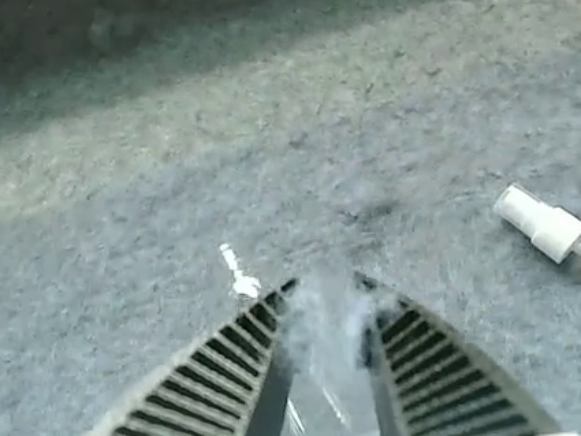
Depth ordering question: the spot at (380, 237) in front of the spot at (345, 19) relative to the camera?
yes
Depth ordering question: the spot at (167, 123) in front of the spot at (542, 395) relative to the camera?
no
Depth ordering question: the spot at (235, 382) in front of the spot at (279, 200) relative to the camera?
yes
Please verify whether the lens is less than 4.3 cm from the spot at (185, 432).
no
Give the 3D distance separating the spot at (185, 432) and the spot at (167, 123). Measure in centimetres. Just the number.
30.7
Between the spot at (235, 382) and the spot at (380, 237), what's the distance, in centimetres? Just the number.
21.8
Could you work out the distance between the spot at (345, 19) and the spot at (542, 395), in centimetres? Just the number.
26.3
